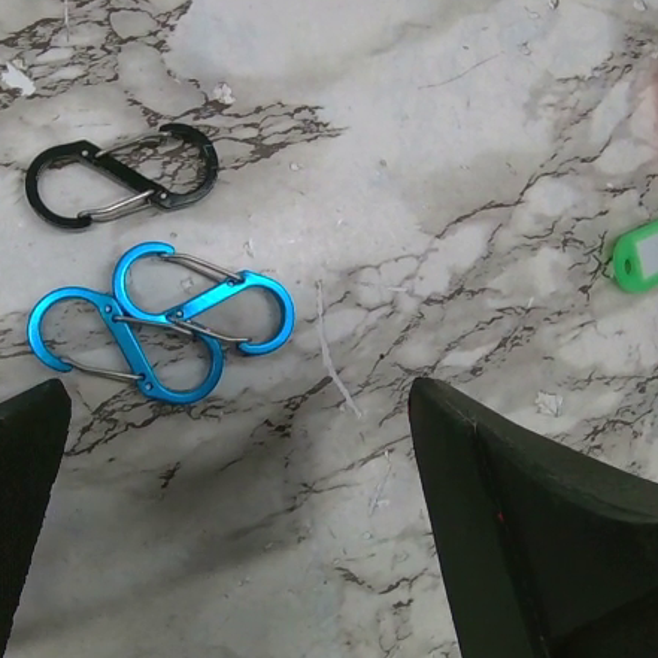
Operator: If the black clip must end up exactly halfway across the photo, which way does it travel, left or right?
A) left
B) right
Robot: B)
Operator: If the green tag at <646, 252> were reflected across the gripper in the camera view, which side of the gripper would it end up on, left or right?
A) right
B) left
Robot: B)
Operator: After trading the spots of the green tag at <646, 252> and the black clip, which way would the black clip have moved in the picture, left or right?
A) left
B) right
Robot: B)
